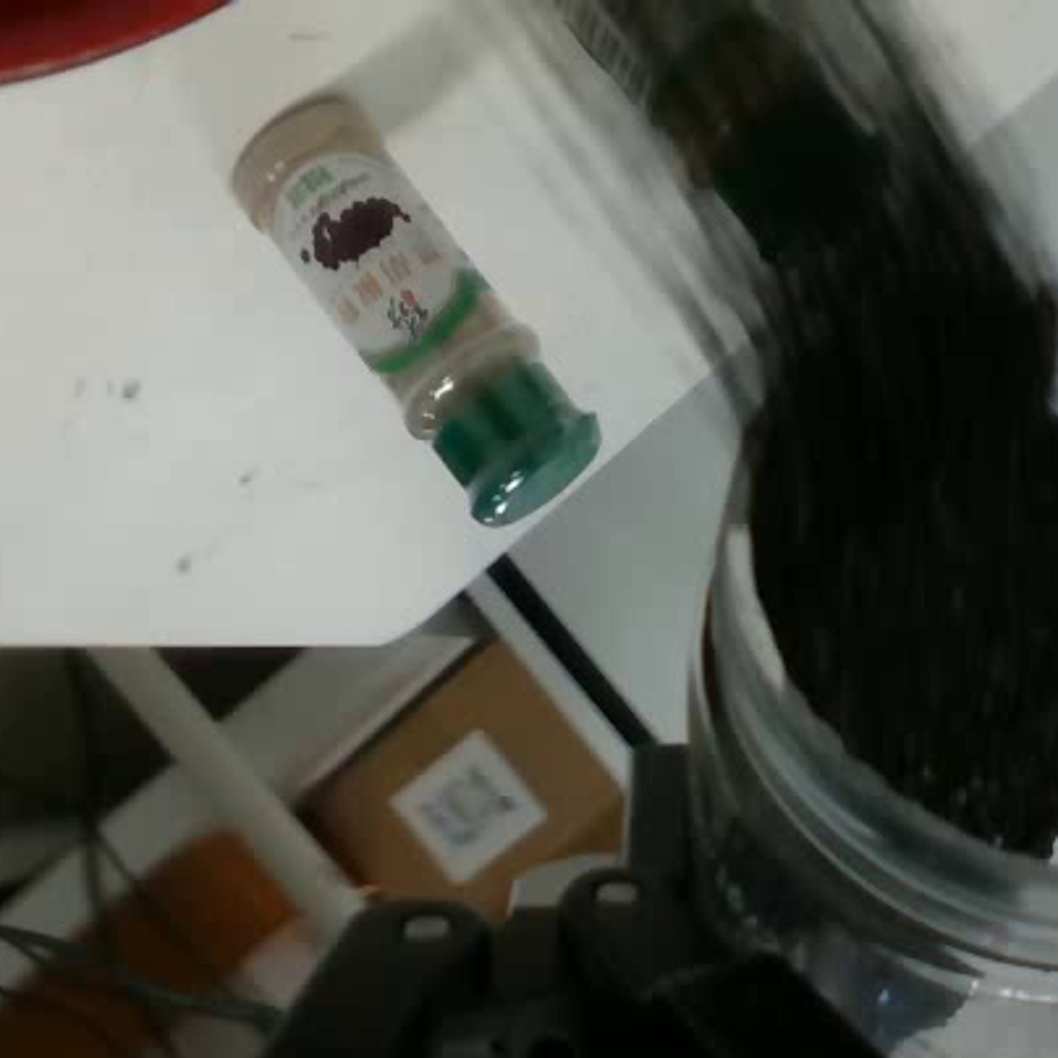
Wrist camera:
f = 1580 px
**Question:** Determine the physical width of the small spice bottle near x=320, y=184. Round it. Tell me briefly.
**Answer:** 3 cm wide.

**Question:** depth from camera for the cardboard box near x=483, y=786
Round it. Tell me briefly.
**Answer:** Looks like 135 cm.

**Question:** What's your best estimate of how long the small spice bottle near x=320, y=184 is? Round it. Tell me briefly.
**Answer:** close to 11 cm

